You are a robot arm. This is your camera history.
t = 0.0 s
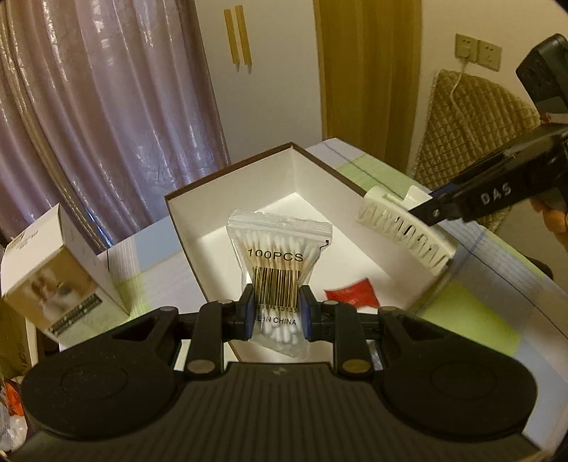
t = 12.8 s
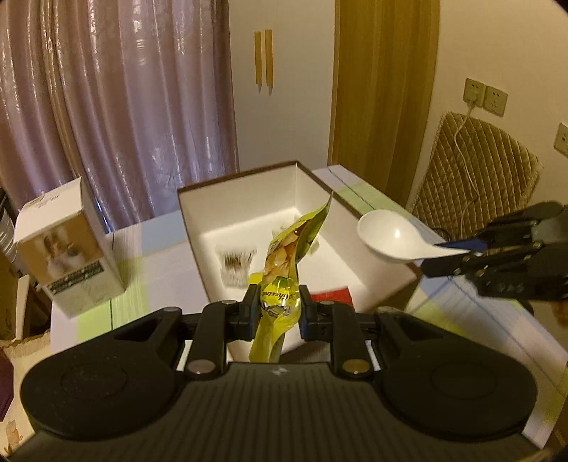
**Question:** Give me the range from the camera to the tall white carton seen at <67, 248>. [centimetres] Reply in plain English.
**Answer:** 28.9 centimetres.

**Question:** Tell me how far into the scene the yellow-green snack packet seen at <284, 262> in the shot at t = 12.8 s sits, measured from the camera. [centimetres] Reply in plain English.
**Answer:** I'd say 14.0 centimetres.

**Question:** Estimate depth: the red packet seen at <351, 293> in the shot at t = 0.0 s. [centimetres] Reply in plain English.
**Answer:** Roughly 33.6 centimetres from the viewpoint.

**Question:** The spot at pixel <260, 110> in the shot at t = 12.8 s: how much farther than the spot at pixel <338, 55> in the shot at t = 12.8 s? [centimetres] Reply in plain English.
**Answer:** Something like 46.7 centimetres.

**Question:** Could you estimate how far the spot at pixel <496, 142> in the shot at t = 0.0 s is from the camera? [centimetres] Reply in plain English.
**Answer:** 58.1 centimetres or so.

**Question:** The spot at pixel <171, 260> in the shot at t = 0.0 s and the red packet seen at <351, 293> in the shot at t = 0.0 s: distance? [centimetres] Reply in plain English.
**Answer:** It comes to 30.7 centimetres.

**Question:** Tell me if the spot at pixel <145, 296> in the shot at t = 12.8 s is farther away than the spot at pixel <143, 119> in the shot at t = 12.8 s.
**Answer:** No

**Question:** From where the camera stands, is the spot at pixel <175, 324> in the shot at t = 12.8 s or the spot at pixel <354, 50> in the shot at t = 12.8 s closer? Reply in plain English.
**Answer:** The spot at pixel <175, 324> in the shot at t = 12.8 s is nearer.

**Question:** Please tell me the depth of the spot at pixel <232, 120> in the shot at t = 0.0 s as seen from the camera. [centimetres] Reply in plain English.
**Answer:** The spot at pixel <232, 120> in the shot at t = 0.0 s sits about 112.5 centimetres away.

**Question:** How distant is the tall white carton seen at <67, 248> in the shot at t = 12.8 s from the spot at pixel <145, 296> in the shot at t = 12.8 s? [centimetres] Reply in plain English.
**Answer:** Estimated: 15.6 centimetres.

